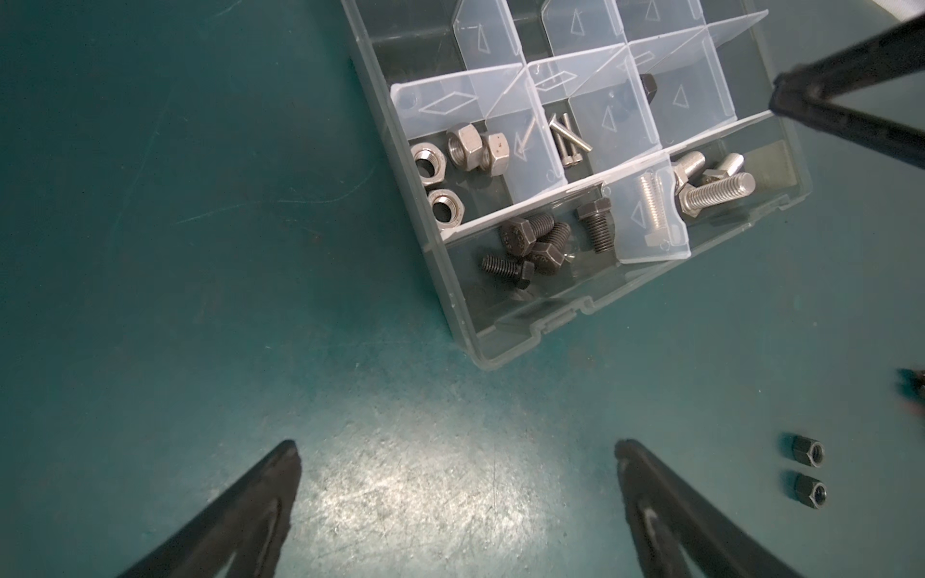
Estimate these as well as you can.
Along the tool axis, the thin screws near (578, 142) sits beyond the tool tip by 18 centimetres.
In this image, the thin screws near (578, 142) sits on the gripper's right.
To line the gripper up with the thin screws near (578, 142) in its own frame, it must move 7 centimetres up.
